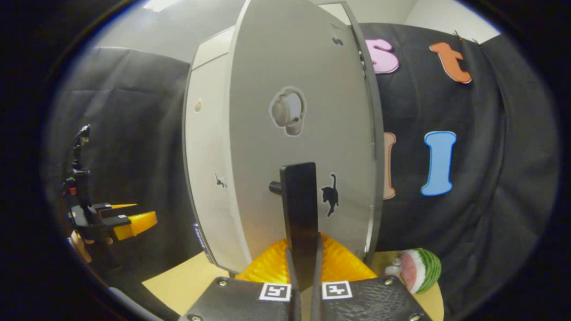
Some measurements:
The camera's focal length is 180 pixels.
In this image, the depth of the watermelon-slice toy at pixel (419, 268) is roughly 0.31 m.
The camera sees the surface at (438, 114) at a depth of 0.42 m.
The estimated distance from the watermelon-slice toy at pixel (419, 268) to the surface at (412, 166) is 0.42 m.
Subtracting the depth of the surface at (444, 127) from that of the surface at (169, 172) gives 0.21 m.
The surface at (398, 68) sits 0.47 m from the camera.
